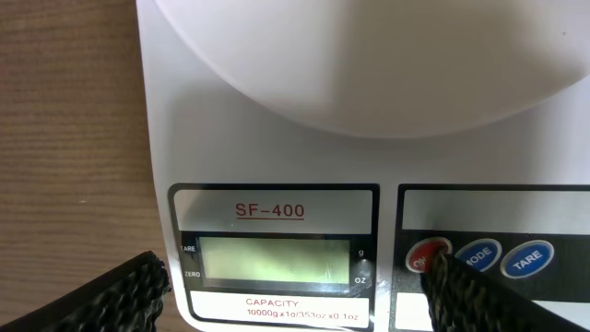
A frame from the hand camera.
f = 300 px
Answer this for the image: the red button at pixel <427, 255> closer to the camera than the surface at <37, 238>? (yes/no)
Yes
How far back from the lens is the surface at <185, 243>? Reply in plain English.
The surface at <185, 243> sits 10.3 centimetres from the camera.
Now find how far the red button at pixel <427, 255> is from the surface at <511, 75>. Reply in plain English.
A straight line from the surface at <511, 75> to the red button at pixel <427, 255> would be 5.6 centimetres long.
Given 3 centimetres, is the surface at <265, 15> nearer the camera than that? (yes/no)
No
Work out how far the surface at <206, 314> is from the camera's viewpoint. Reply in plain English.
The depth of the surface at <206, 314> is 11.0 centimetres.
What is the depth value of the surface at <71, 64>? Reply in plain English.
Along the camera's viewing axis, the surface at <71, 64> is 11.7 centimetres out.
